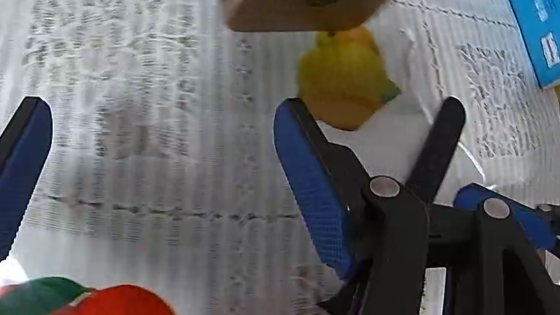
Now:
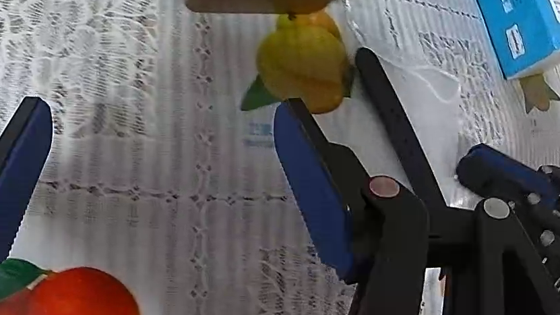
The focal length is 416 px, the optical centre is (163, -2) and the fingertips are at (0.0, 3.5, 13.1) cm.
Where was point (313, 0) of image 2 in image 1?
[352, 17]
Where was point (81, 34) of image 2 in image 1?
[123, 56]
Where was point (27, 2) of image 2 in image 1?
[69, 25]
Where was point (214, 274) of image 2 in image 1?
[253, 291]
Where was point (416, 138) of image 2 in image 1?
[451, 151]
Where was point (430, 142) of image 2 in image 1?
[467, 156]
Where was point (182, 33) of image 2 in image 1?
[224, 53]
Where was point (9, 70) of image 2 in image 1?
[53, 93]
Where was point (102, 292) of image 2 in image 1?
[143, 309]
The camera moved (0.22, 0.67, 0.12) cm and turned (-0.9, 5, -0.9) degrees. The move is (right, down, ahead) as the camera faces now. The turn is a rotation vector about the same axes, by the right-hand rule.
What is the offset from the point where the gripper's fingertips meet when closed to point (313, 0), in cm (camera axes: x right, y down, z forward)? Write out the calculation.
In image 1: (352, 17)
Lens distortion: too large to triangulate
Depth by eye ≈ 20.1 cm
Right of the camera ≈ 7.6 cm
Down from the camera ≈ 0.1 cm
From the fingertips = (right, down, depth) − fingertips = (7.6, 0.1, 20.1) − (0.0, 3.5, 13.1) = (7.6, -3.4, 7.0) cm
Would the fingertips close on that exact spot? no
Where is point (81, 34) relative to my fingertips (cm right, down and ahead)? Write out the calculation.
In image 1: (123, 56)
Lens distortion: small
With the camera's turn undone = (123, 56) rotated by (0.9, -5, 0.9) degrees = (85, 49)
Parallax in y = 49 − 34 = 15 px
Pixels from centre = 49 − (-2) = 51 px
Depth = (focal length × move down − pixels from centre × move ahead) ÷ parallax = (416 × 0.67 − 51 × 0.12) ÷ 15 = (278.72 − 6.12) ÷ 15 = 272.6 ÷ 15 = 18.2 cm
Right of the camera = (x − centre x) × depth ÷ focal length = (81 − 163) × 18.2 ÷ 416 = -3.6 cm
Down from the camera = (y − centre y) × depth ÷ focal length = (34 − (-2)) × 18.2 ÷ 416 = 1.6 cm
From the fingertips = (right, down, depth) − fingertips = (-3.6, 1.6, 18.2) − (0.0, 3.5, 13.1) = (-3.6, -1.9, 5.1) cm
Would the fingertips close on that exact spot? no
